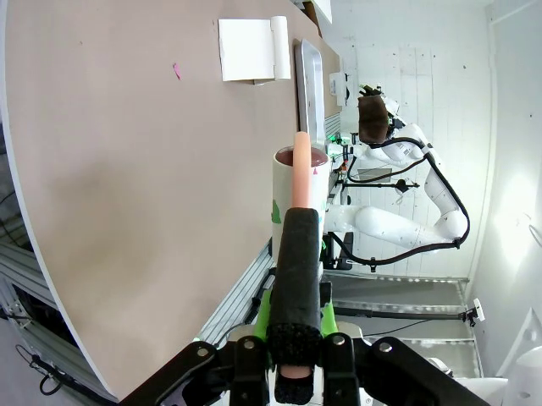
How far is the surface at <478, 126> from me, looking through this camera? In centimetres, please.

317.7 cm.

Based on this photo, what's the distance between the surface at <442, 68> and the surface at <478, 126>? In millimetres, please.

852 mm.

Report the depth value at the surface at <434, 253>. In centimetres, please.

403.9 cm.

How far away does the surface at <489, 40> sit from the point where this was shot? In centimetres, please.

269.0 cm.

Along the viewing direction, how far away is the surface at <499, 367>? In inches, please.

91.3 in.

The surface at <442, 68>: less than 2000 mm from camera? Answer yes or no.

No.

